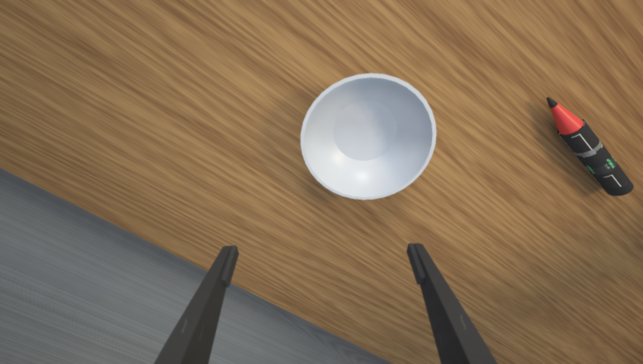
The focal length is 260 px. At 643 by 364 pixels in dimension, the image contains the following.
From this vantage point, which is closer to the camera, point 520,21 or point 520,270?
point 520,21

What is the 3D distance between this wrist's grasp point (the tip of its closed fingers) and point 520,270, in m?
0.32

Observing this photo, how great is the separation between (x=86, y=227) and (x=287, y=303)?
444 millimetres

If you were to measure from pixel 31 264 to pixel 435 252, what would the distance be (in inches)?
24.88

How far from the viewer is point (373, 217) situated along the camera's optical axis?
30.6 centimetres

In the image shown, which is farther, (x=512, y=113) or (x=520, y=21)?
(x=512, y=113)

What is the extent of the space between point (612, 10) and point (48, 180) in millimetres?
571

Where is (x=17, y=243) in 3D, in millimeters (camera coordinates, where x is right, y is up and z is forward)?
(-513, -103, 447)

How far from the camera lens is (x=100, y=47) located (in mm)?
237

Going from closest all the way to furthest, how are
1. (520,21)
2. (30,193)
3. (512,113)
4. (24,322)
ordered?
(520,21) → (512,113) → (24,322) → (30,193)

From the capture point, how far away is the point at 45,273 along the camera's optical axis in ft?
1.45

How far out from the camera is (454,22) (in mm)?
205

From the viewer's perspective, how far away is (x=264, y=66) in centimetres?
23.3

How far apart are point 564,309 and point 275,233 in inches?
15.71

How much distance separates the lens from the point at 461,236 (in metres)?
0.31

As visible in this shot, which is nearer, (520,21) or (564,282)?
(520,21)

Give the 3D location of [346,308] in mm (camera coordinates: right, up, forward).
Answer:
(38, -188, 394)

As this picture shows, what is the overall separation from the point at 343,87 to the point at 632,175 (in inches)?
11.51

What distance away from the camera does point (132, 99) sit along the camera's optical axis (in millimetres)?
259

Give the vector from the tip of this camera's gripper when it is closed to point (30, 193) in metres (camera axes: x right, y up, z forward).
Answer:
(-0.560, 0.010, 0.376)

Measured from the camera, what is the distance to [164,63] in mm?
239

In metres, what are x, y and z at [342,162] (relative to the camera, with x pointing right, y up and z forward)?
(0.020, 0.019, 0.264)

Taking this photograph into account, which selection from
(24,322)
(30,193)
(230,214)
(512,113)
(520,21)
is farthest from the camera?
(30,193)

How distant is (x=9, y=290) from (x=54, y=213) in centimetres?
15.5

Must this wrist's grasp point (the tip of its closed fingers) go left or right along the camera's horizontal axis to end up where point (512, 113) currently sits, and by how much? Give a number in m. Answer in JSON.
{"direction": "right", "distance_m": 0.169}

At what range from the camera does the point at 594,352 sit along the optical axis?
396 millimetres

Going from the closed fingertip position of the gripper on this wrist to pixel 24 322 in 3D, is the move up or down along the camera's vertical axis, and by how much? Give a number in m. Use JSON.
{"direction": "down", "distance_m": 0.174}
